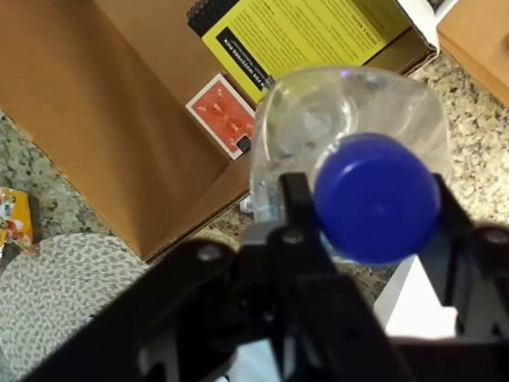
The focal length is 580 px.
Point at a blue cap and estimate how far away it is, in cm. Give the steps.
Location: (374, 186)
Opposite edges: (349, 257), (400, 143)
Size in the image = sqrt((400 - 349)**2 + (257 - 143)**2) = 125 px
Actual size ~ 3.3 cm
Depth = focal length * actual size / size in the image = 580 * 3.3 / 125 = 15.3 cm
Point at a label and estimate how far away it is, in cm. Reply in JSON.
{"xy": [318, 16], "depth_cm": 60.8}
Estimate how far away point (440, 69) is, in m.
0.63
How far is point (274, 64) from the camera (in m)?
0.64
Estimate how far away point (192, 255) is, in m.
0.12
